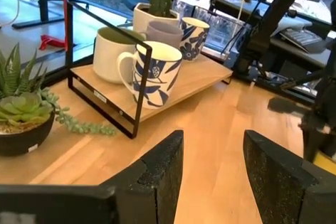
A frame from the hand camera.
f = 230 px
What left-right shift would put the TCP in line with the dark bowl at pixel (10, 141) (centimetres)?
left 24.2 cm
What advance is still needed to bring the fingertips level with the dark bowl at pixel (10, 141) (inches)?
6.2 in
